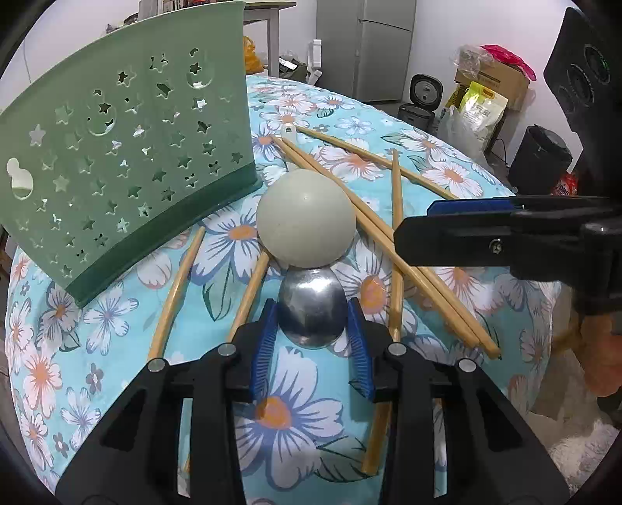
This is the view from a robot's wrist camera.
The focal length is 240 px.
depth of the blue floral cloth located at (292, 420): 8 cm
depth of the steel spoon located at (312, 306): 11 cm
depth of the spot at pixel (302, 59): 161 cm
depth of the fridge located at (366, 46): 127 cm
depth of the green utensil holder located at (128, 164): 10 cm
